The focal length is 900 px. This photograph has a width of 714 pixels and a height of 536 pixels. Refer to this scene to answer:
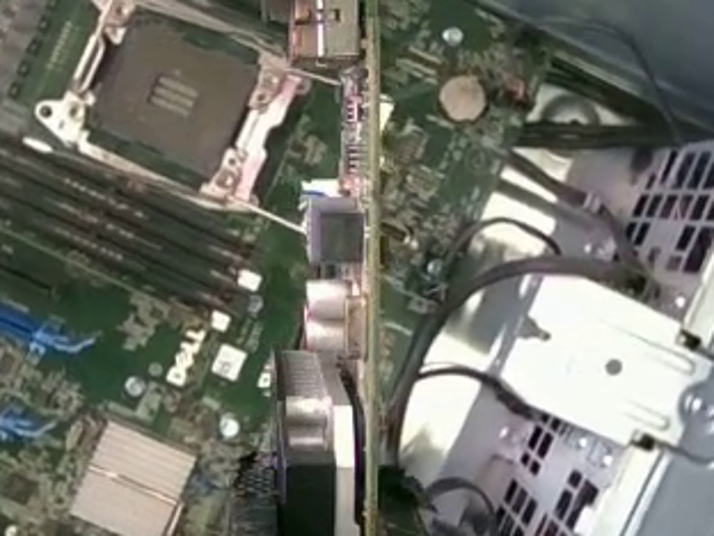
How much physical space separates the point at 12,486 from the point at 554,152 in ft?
0.927

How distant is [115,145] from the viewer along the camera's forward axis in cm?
37.7

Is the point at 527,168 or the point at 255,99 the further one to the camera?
the point at 527,168

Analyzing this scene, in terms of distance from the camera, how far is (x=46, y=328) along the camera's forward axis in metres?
0.369

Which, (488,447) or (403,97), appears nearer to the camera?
(403,97)

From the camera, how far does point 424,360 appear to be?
1.302ft

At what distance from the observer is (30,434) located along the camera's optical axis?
0.371 metres

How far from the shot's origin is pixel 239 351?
0.389 meters

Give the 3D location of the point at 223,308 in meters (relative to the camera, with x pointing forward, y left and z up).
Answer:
(0.385, 0.058, -0.017)

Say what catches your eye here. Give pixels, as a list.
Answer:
- gpu [351, 259]

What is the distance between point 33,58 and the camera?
37.0 centimetres

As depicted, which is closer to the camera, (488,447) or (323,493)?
(323,493)

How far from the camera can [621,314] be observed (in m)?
0.325

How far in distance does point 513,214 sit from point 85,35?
20.4 cm

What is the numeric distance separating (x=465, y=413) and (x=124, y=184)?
0.604 feet

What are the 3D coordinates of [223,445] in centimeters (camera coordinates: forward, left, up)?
(39.3, 5.9, -7.7)

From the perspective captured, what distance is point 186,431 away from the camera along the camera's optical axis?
1.279 ft

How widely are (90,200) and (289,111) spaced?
93 mm
